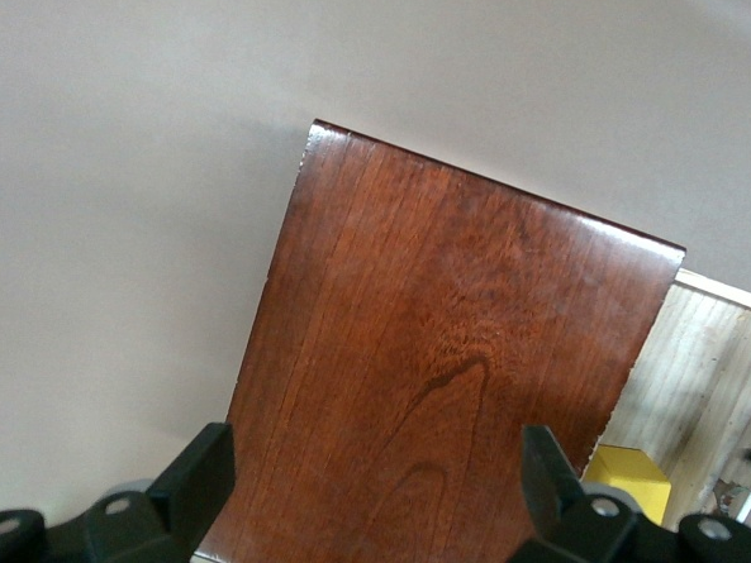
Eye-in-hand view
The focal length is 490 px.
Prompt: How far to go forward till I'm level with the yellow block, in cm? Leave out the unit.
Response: 23.0

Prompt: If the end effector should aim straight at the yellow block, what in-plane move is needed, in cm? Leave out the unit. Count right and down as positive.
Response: (+19.0, +12.8)

